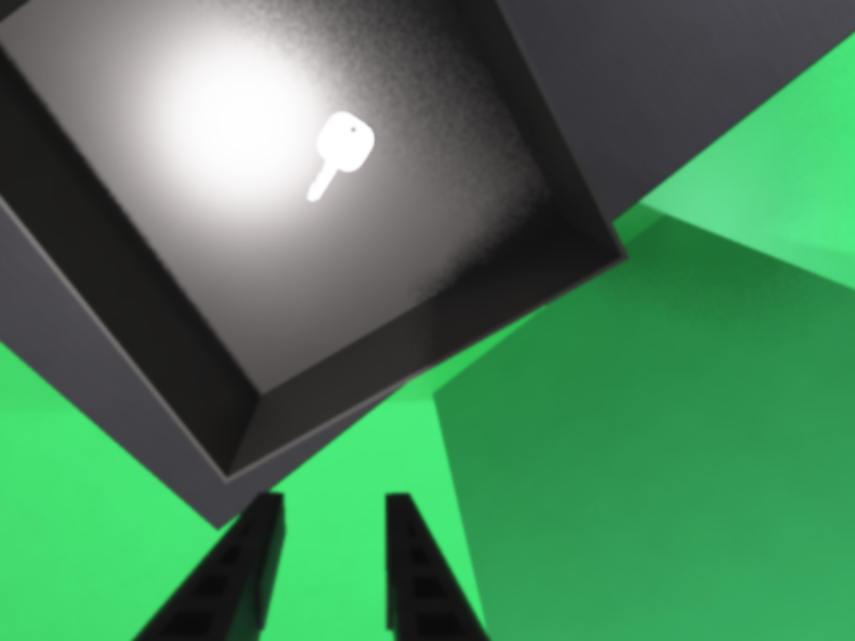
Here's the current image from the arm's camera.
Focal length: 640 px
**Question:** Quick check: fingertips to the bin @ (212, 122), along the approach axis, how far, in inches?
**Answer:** 8.7 in.

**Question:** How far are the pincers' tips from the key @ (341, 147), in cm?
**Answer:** 23.1 cm.

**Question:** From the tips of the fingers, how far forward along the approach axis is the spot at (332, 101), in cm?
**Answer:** 22.4 cm.

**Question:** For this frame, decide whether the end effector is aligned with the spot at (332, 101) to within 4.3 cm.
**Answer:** No.

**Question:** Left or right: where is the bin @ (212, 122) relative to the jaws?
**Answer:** Left.

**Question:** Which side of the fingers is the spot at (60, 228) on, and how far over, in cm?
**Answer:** 13.4 cm left.

